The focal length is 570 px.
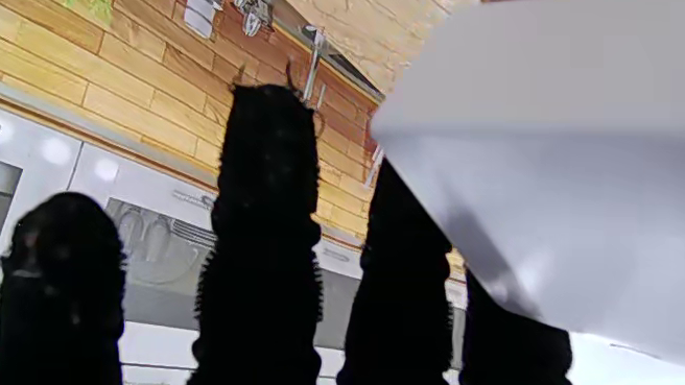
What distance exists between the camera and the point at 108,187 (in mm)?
583

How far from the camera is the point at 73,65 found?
0.550 meters

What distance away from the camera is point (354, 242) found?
94.6cm

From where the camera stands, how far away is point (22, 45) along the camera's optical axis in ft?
1.680

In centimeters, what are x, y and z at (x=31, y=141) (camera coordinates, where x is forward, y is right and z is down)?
(52.1, -28.6, -4.7)

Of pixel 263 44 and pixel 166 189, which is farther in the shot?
pixel 263 44

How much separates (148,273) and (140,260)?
2.0 cm

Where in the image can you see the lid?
(639, 181)

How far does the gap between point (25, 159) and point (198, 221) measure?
0.211 metres

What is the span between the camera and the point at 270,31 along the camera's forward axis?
2.562ft

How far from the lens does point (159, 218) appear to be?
0.634 m

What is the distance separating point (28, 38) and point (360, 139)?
53.6cm

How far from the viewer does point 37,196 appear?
1.727 feet

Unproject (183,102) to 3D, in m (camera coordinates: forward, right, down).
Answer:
(0.661, -0.185, -0.104)

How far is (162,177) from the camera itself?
0.636m

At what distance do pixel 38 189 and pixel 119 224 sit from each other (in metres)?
0.092
